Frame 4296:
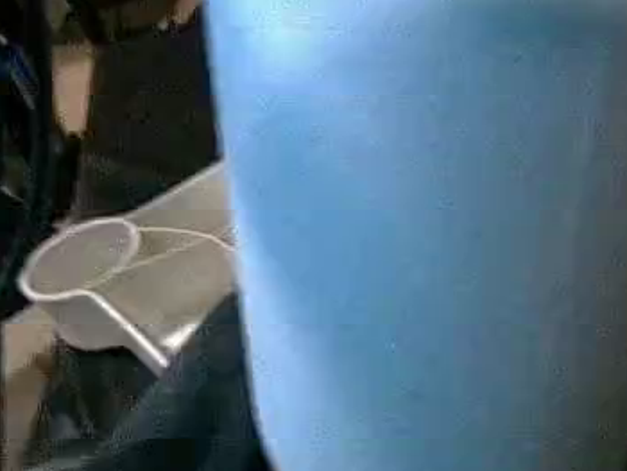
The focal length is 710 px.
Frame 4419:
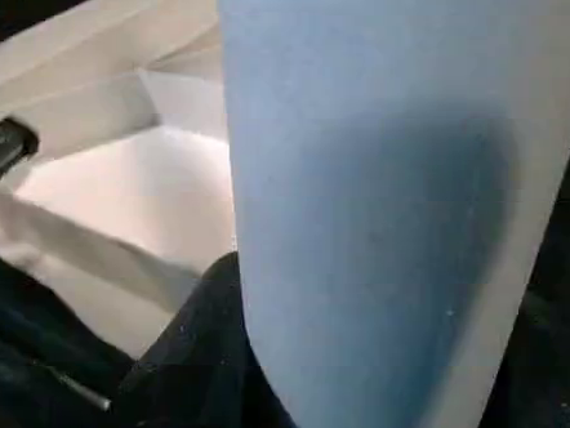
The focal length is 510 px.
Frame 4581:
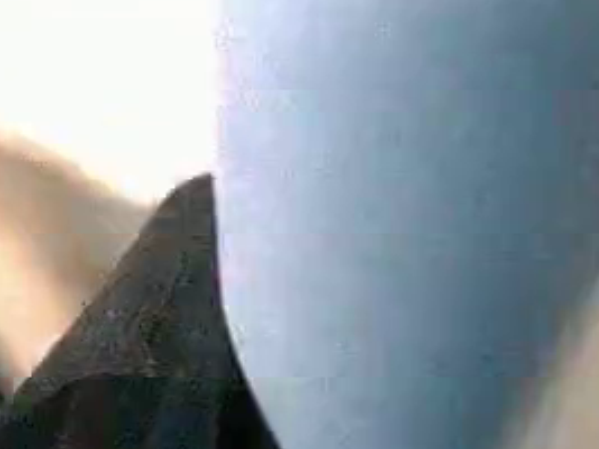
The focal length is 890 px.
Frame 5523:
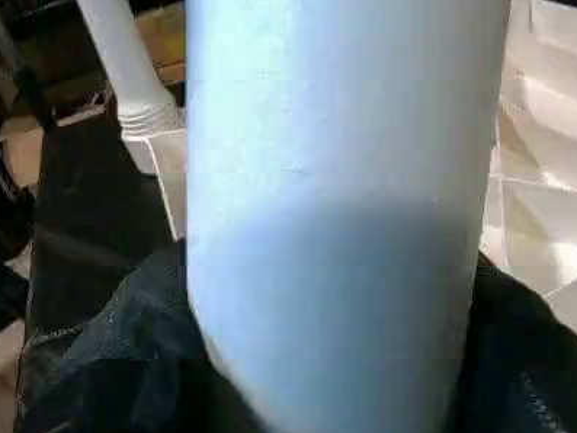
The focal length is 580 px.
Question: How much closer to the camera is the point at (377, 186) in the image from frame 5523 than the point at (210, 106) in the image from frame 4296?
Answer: 47.6 cm

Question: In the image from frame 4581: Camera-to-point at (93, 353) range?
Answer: approximately 7.4 cm

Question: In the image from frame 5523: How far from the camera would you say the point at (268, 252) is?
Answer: approximately 6.8 cm

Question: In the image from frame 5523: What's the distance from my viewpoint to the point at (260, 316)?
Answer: approximately 6.9 cm

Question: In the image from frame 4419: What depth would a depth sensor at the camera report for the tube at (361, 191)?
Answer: approximately 5.0 cm

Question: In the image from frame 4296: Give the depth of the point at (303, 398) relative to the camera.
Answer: approximately 6.7 cm

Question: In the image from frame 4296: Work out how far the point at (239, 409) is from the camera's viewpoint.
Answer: approximately 7.5 cm

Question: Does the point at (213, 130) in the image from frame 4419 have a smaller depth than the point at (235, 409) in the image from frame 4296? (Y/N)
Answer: N

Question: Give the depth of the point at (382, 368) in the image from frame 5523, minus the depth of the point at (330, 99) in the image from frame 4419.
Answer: 2.3 cm

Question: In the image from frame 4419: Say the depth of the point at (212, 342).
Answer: approximately 6.8 cm

